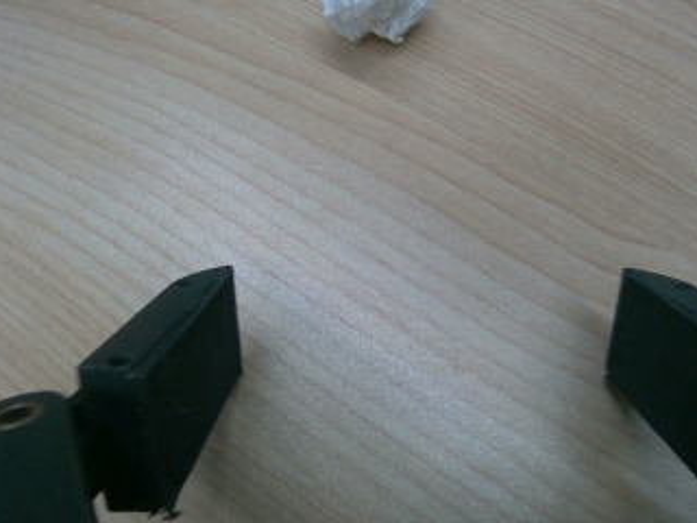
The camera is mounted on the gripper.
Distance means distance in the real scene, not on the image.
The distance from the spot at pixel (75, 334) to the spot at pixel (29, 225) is 34 mm.
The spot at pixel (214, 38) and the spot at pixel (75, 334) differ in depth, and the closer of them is the spot at pixel (75, 334).
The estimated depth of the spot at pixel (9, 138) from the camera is 137 mm.
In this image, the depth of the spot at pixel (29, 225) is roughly 125 mm.
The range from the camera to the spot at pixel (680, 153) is 121 mm.
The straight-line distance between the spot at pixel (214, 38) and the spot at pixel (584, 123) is 114 mm.
